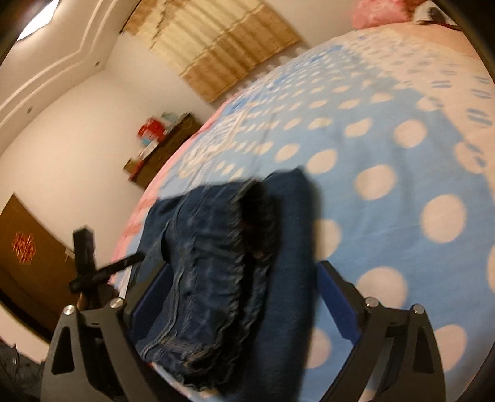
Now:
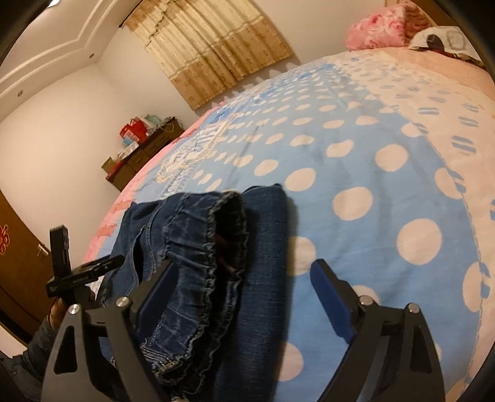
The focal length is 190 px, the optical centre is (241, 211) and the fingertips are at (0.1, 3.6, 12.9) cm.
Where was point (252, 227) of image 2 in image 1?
[277, 211]
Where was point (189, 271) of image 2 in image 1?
[217, 260]
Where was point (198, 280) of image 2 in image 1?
[226, 269]
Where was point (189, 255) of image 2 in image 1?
[216, 245]
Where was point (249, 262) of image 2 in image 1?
[277, 247]
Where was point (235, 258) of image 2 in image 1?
[263, 243]
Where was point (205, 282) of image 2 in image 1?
[232, 270]
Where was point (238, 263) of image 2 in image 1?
[267, 248]
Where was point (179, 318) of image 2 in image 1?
[208, 308]
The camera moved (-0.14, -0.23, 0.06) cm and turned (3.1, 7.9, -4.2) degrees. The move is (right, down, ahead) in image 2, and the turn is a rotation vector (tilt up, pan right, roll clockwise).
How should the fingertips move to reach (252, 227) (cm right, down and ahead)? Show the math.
Same point in image 1: (277, 211)
Lens distortion: small
Corrected for the turn = (277, 211) rotated by (-3.1, -7.9, 4.2) degrees = (250, 223)
Shift in y = 223 - 227 = -4 px, too small to triangulate
Depth ≈ 14.2 cm
Right of the camera = (x - centre x) · depth / focal length = (252 - 241) · 14.2 / 190 = 0.8 cm
Down from the camera = (y - centre y) · depth / focal length = (227 - 211) · 14.2 / 190 = 1.2 cm
From the fingertips = (right, down, depth) - fingertips = (0.8, 1.2, 14.2) - (0.1, 3.6, 12.9) = (0.7, -2.4, 1.3) cm
Between the fingers? no
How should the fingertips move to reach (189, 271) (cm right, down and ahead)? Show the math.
Same point in image 1: (217, 260)
Lens distortion: small
Corrected for the turn = (217, 260) rotated by (-3.1, -7.9, 4.2) degrees = (185, 270)
Shift in x = 185 - 189 = -4 px, too small to triangulate
Depth ≈ 13.2 cm
Right of the camera ≈ -3.9 cm
Down from the camera ≈ 4.4 cm
From the fingertips = (right, down, depth) - fingertips = (-3.9, 4.4, 13.2) - (0.1, 3.6, 12.9) = (-4.0, 0.8, 0.3) cm
Between the fingers? maybe
